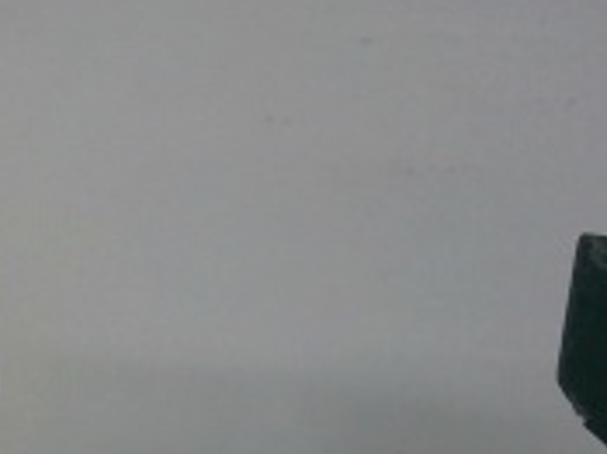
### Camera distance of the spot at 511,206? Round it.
The spot at 511,206 sits about 22 centimetres away.

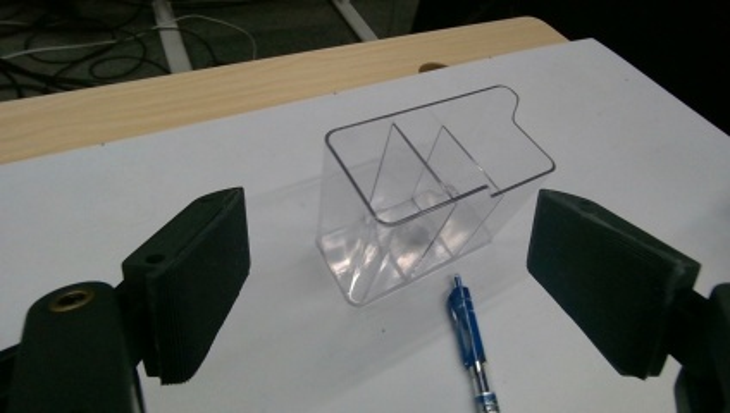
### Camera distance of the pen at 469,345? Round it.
The pen at 469,345 sits about 23 centimetres away.

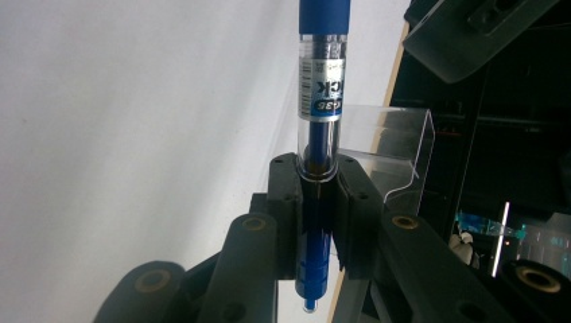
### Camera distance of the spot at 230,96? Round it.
The spot at 230,96 sits about 19 centimetres away.

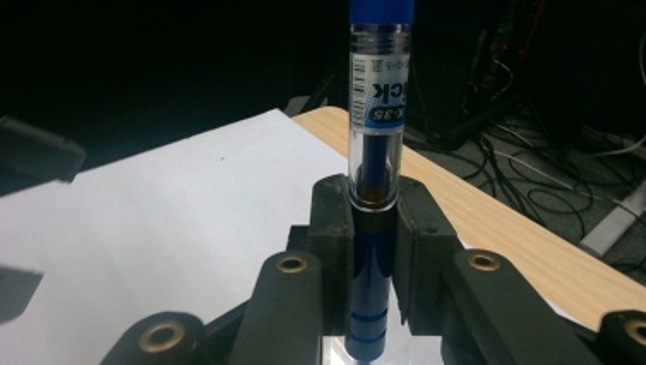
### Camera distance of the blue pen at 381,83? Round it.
The blue pen at 381,83 sits about 8 centimetres away.

